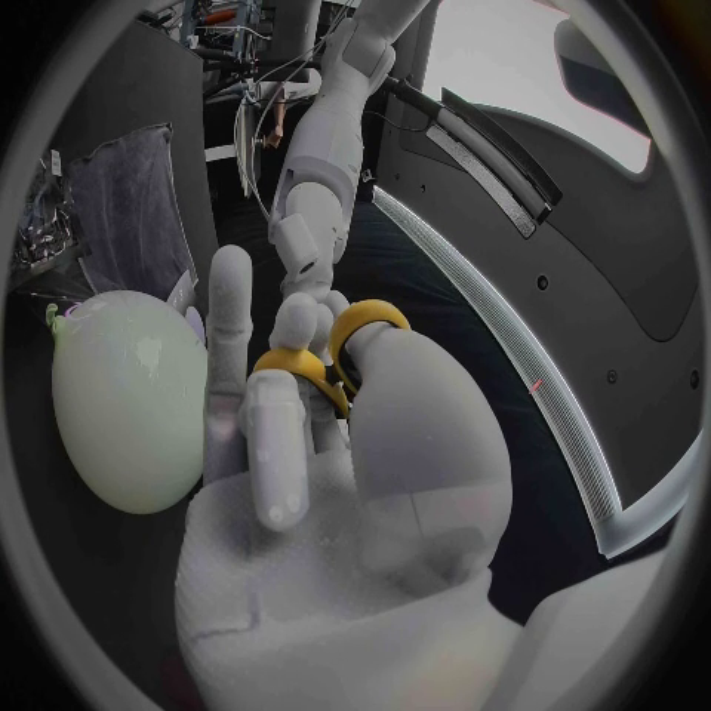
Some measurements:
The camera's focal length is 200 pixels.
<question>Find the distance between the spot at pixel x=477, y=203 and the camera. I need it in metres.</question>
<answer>1.168 metres</answer>
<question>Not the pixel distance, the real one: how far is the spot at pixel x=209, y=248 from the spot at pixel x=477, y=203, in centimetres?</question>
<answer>169.7 centimetres</answer>
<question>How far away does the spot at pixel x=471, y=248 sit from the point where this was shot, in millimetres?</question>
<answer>1304 millimetres</answer>
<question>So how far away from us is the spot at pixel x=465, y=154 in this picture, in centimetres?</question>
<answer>33.9 centimetres</answer>
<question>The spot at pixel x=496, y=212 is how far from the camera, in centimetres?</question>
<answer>104.1 centimetres</answer>
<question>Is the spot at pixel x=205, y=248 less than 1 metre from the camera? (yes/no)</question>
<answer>Yes</answer>
